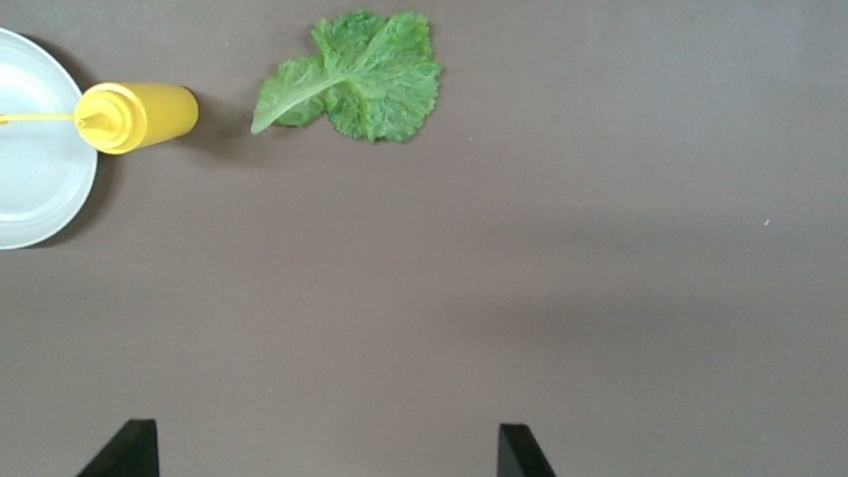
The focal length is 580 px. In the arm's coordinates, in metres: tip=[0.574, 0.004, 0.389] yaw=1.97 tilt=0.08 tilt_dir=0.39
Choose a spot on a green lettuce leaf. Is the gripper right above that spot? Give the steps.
Green lettuce leaf: pixel (372, 80)
Where the gripper would land: (356, 210)
Gap right in the picture ≈ 0.017 m
Gap up in the picture ≈ 0.118 m
Picture right, in the arm's axes = (cos(yaw), sin(yaw)) = (cos(1.97), sin(1.97)) = (-0.389, 0.921)
Picture up, in the arm's axes = (-sin(yaw), cos(yaw)) = (-0.921, -0.389)
Move = gap right · picture right + gap up · picture up = 0.017 · (-0.389, 0.921) + 0.118 · (-0.921, -0.389) = (-0.115, -0.030) m
Target = tip + move = (0.574, 0.004) + (-0.115, -0.030) = (0.459, -0.026) m
Length of the move = √((-0.115)² + (-0.030)²) = 0.119 m
Lined up (within 0.02 m)? 0.119 ≥ 0.02, so no
